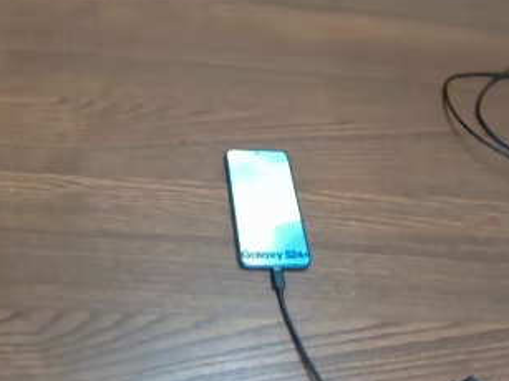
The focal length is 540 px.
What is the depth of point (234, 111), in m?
0.680
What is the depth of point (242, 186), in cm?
60.1
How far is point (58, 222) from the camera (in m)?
0.547
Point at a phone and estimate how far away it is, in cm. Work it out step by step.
Pixel: (267, 216)
Opposite edges: (232, 214), (299, 205)
Apparent span = sqrt((299 - 232)^2 + (214 - 205)^2) = 68 px
True span ≈ 7.7 cm
Distance from the camera = focal length * true span / apparent span = 540 * 7.7 / 68 = 61.1 cm
